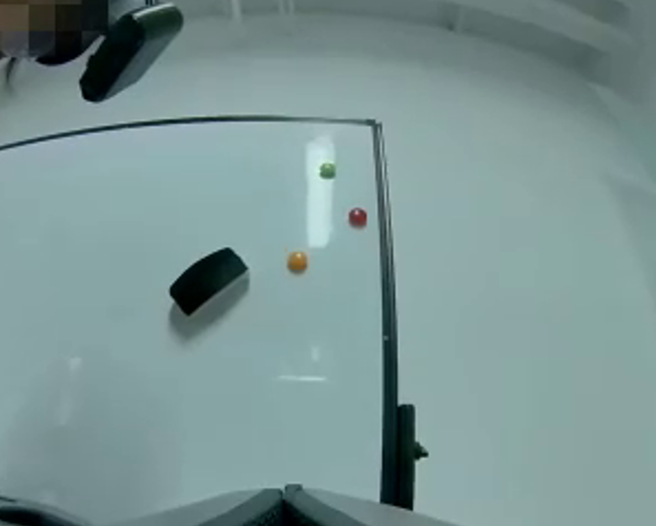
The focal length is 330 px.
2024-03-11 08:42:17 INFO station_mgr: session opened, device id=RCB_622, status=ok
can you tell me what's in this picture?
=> a white board with a dark frame has a black block and a few small colored round pieces on it, with a plain pale area around it.
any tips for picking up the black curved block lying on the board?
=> grip it across its narrow sides
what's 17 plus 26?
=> 43
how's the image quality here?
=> a bit soft, with a greenish tint
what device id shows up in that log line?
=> the device id is RCB_622.
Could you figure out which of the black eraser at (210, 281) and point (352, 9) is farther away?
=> point (352, 9)
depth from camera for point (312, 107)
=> 121.9 centimeters
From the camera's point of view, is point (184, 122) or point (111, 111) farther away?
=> point (111, 111)
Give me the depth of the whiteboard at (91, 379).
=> 37.0 centimeters
